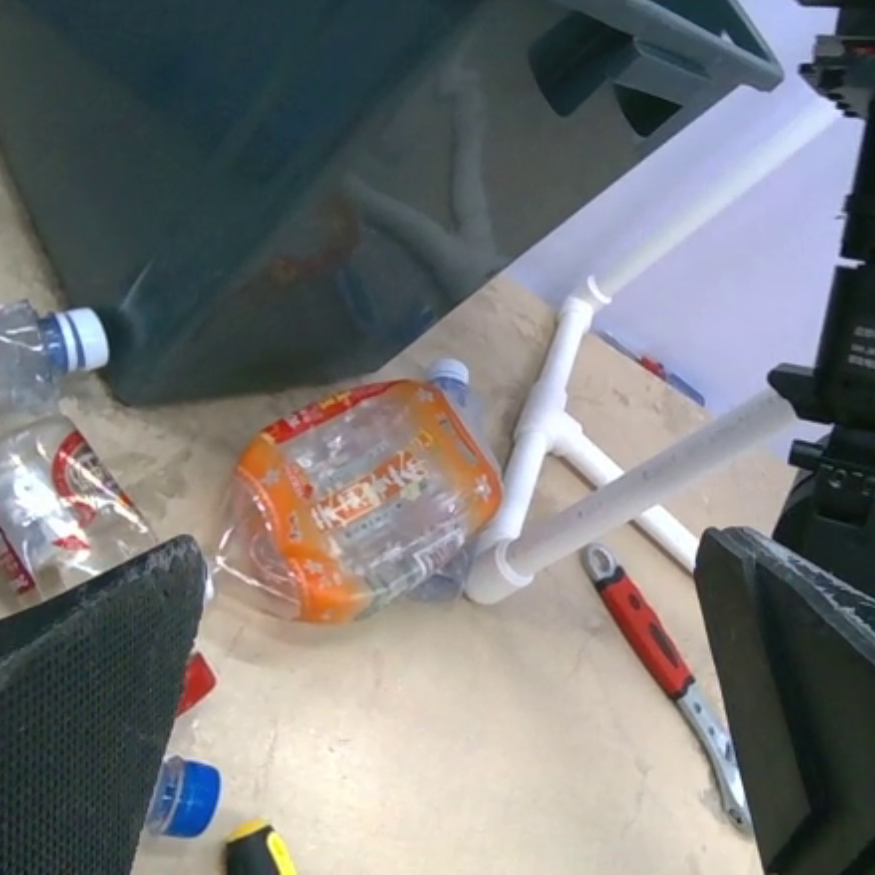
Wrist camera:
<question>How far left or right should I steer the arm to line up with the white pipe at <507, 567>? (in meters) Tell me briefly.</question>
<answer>About 0.006 m to the right, I think.</answer>
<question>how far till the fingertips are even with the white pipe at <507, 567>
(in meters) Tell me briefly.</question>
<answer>Close to 0.213 m.</answer>
